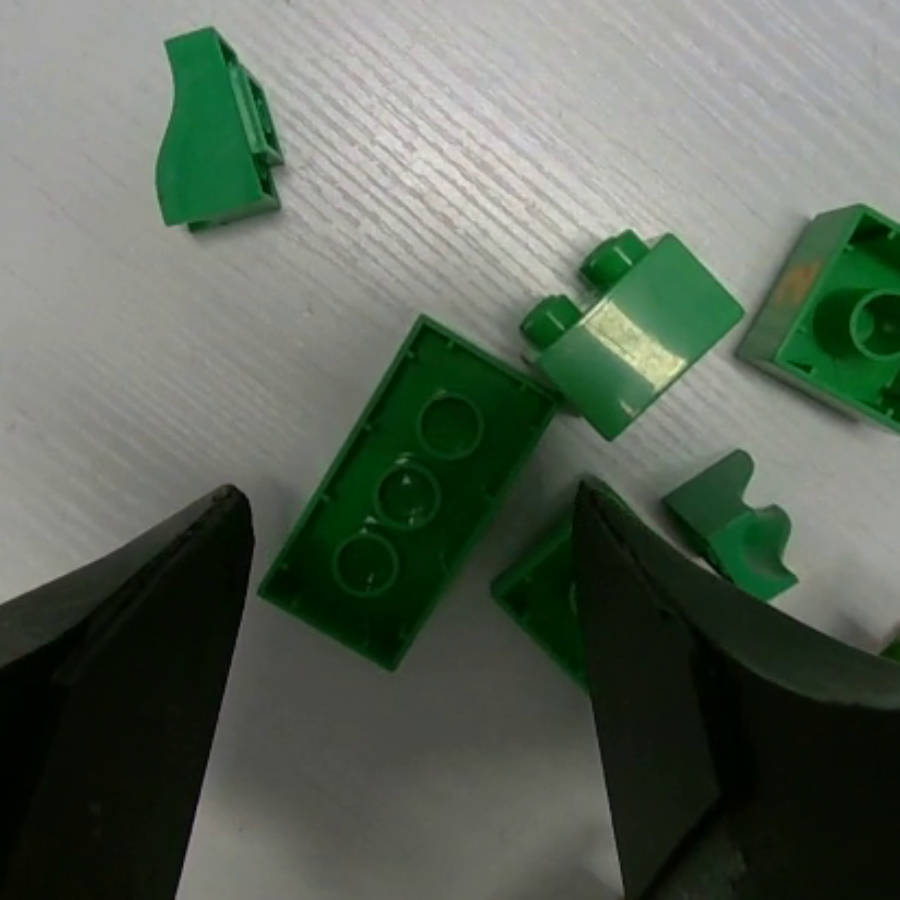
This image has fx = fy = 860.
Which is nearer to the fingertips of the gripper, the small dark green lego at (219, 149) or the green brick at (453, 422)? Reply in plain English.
My pick is the green brick.
